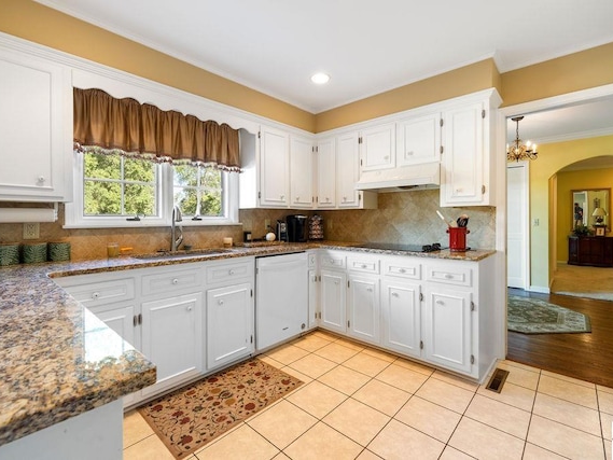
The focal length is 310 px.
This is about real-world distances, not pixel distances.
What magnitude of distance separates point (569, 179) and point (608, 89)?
742 cm

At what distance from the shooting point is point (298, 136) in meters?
3.69

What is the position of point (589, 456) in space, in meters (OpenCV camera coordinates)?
(1.53, 1.22, 1.61)

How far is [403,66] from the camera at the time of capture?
280cm

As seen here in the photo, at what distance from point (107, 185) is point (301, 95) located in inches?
84.6

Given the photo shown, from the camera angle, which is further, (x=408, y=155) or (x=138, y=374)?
(x=408, y=155)

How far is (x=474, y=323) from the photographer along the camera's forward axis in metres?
2.32

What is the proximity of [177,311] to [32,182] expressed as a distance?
120cm

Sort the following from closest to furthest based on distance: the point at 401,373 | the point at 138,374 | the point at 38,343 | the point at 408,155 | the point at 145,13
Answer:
the point at 138,374 < the point at 38,343 < the point at 145,13 < the point at 401,373 < the point at 408,155

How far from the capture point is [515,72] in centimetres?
270

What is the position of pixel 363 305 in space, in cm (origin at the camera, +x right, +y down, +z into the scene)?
(56, 74, 299)

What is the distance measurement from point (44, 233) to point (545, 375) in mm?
3955

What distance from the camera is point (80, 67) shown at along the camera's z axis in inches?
83.8

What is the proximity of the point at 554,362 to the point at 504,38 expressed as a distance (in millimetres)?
2743

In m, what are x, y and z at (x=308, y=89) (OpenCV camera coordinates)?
(0.03, -1.51, 3.33)

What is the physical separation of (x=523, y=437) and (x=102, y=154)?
3360mm

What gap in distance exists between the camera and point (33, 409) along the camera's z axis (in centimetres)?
50

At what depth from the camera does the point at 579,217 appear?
312 inches

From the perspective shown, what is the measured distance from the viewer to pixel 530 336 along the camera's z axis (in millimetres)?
3202

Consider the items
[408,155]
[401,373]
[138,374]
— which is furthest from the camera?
[408,155]

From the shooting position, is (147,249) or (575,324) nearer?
(147,249)

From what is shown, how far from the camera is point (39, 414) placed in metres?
0.50

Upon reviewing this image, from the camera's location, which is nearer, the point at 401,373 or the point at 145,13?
the point at 145,13
